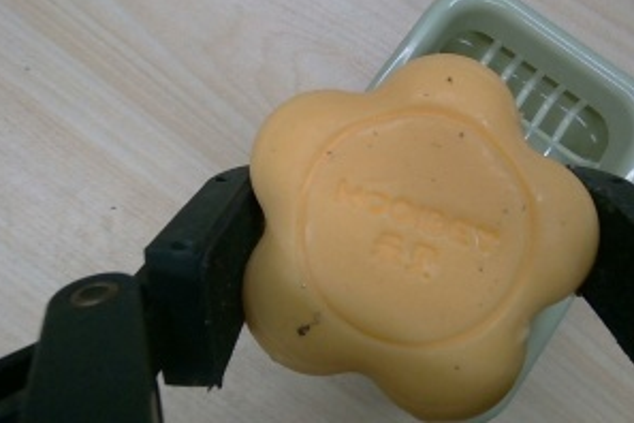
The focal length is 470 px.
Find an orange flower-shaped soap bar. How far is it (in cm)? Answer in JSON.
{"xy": [430, 240], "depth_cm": 7.2}
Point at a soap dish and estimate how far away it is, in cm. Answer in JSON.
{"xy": [590, 124], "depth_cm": 16.3}
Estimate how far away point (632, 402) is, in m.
0.163
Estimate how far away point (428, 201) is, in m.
0.073
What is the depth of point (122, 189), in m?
0.164
